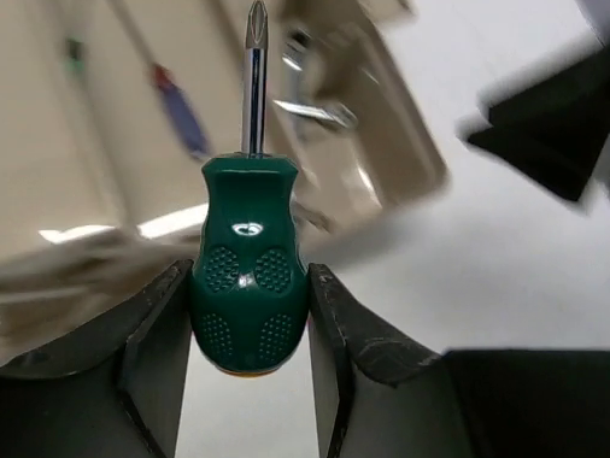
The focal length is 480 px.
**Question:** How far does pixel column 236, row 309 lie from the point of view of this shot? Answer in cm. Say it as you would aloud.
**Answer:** twelve centimetres

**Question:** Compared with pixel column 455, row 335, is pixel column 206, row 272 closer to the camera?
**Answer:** yes

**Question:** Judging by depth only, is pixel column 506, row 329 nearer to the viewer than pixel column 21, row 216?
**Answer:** no

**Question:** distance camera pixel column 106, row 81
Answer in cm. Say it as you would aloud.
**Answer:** thirty-four centimetres

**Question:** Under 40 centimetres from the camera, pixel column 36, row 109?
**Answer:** yes

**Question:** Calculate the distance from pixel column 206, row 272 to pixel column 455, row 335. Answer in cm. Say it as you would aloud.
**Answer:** forty-one centimetres

